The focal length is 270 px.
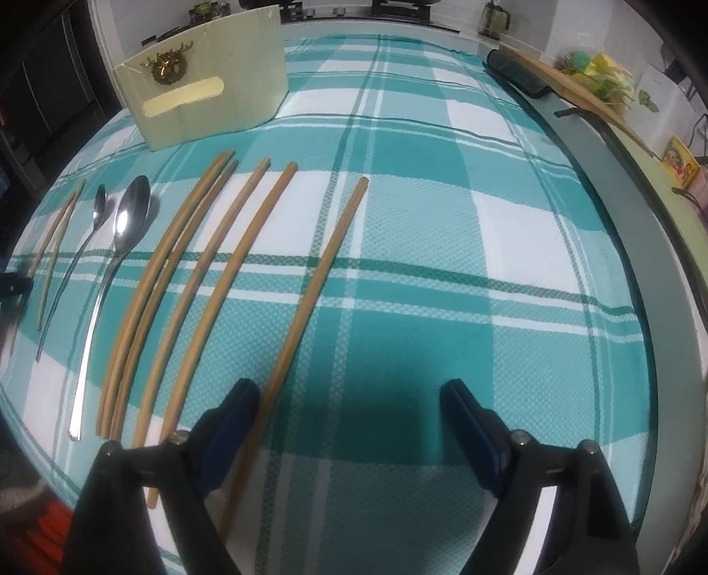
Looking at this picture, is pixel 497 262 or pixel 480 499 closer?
pixel 480 499

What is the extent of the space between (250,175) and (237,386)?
15.4 cm

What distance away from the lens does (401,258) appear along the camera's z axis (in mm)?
145

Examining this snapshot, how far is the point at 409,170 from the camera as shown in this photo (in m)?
0.177

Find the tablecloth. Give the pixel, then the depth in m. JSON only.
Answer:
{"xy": [443, 230], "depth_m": 0.153}

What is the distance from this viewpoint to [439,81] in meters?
0.278

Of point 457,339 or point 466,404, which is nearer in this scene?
point 466,404

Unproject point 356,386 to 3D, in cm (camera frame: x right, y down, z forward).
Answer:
(0.3, 3.6, 11.7)

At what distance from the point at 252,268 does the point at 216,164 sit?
11.7 centimetres

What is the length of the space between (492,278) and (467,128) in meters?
0.182

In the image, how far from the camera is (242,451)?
0.103 m

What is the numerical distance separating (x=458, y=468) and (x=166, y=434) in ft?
0.466

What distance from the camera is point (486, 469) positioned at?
67 millimetres

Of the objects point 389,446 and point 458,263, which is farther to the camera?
point 458,263

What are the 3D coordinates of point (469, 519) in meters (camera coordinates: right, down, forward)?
(0.056, 0.099, 0.087)

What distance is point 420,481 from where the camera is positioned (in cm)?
9.8

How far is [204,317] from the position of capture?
129 millimetres

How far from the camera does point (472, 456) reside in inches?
3.08
